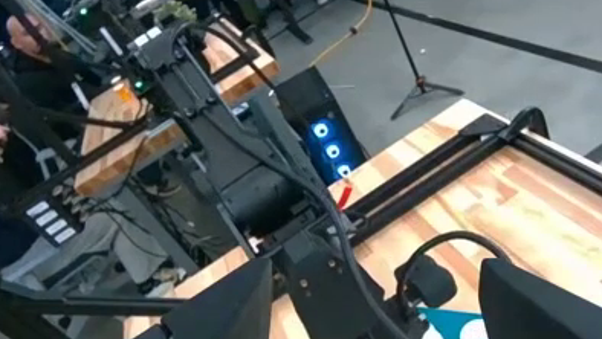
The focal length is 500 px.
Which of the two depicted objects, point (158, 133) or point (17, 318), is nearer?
point (17, 318)

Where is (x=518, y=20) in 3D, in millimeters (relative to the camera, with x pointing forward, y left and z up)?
(2969, -1320, 901)

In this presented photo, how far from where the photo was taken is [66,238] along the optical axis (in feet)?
5.959

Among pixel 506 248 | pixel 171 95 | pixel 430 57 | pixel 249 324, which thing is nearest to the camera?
pixel 249 324

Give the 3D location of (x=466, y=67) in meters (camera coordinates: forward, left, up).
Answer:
(2.845, -0.959, 0.585)

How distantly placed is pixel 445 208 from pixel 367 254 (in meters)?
0.137

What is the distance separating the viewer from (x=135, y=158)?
167.2 cm

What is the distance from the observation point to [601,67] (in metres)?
2.244

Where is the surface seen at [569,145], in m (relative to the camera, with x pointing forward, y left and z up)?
(1.945, -1.088, 0.098)

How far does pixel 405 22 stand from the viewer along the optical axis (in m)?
3.830

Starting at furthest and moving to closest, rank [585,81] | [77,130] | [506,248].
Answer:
[585,81] > [77,130] > [506,248]

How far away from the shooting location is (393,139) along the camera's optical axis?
2.641 meters

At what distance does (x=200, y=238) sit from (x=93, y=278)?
1.388 feet

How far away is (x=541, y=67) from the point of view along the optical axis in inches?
97.16

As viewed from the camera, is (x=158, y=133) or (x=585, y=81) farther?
(x=585, y=81)

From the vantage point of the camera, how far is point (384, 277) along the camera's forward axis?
693 mm

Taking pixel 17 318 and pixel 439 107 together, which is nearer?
pixel 17 318

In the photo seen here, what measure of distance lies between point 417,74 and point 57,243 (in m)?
2.169

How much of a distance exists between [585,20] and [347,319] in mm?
2863

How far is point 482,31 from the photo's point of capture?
3101mm

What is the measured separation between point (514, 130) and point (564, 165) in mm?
112

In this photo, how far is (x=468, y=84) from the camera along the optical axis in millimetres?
2701

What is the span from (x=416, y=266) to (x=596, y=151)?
173.6 cm
